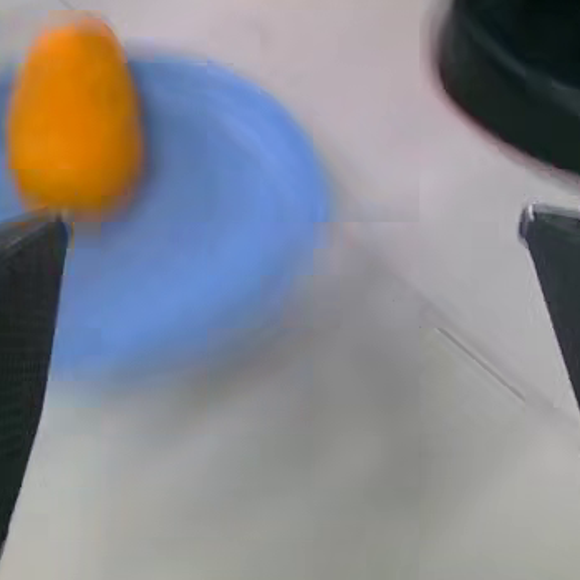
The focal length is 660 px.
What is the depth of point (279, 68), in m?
0.374
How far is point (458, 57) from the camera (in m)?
0.343
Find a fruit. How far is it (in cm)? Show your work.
Position in the image: (77, 146)
Opposite edges: (9, 117), (140, 117)
Size in the image = 140 - 9 = 131 px
Physical size ≈ 5.5 cm
Distance = focal length * physical size / size in the image = 660 * 5.5 / 131 = 27.7 cm
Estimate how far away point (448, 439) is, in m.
0.213
